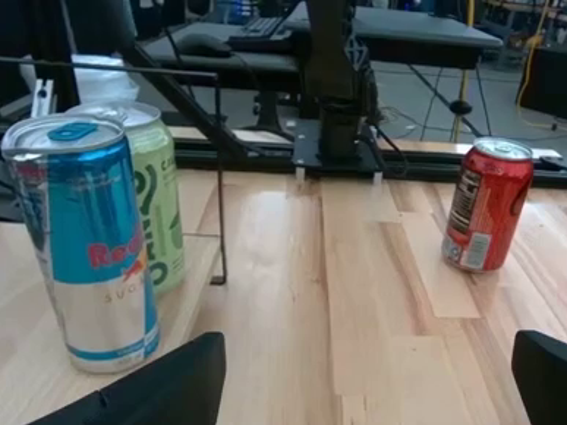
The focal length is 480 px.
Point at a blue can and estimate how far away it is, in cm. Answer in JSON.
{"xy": [87, 242], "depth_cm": 22.3}
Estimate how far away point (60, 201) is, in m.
0.211
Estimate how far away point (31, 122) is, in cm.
22.8
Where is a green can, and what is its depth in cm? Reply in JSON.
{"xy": [154, 192], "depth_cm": 29.3}
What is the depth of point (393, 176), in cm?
67.0
